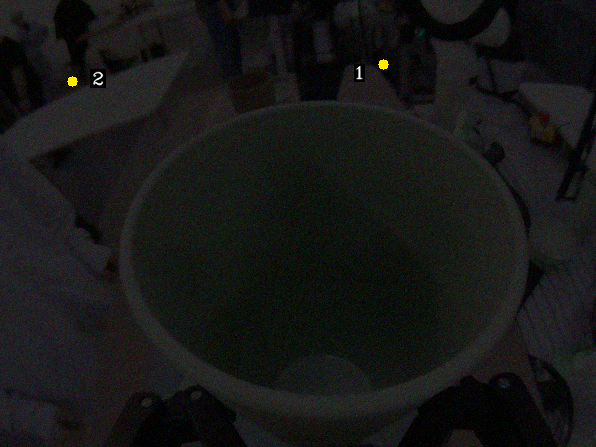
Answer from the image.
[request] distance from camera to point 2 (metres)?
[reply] 3.99 m.
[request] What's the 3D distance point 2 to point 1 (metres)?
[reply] 4.50 m.
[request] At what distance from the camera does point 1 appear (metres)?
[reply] 2.41 m.
